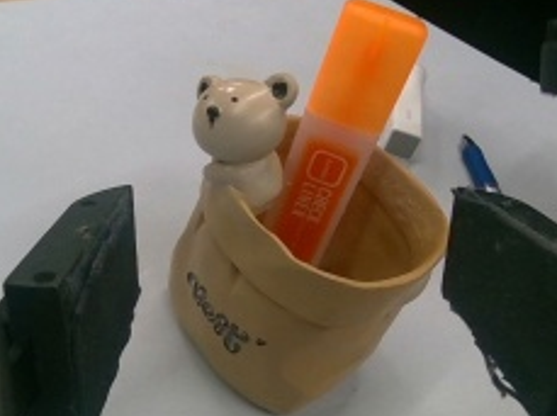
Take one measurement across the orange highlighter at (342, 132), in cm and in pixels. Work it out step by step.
Physical size ≈ 2.5 cm
Opposite edges: (304, 117), (376, 146)
Size in the image = sqrt((376 - 304)^2 + (146 - 117)^2) = 78 px
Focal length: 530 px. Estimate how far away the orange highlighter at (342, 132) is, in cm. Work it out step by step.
Distance from the camera = focal length * physical size / size in the image = 530 * 2.5 / 78 = 17.0 cm
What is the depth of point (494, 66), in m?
0.46
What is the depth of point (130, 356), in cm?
19.5
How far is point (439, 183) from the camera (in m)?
0.32
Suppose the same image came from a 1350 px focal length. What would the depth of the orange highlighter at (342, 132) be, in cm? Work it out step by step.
Distance from the camera = focal length * physical size / size in the image = 1350 * 2.5 / 78 = 43.3 cm
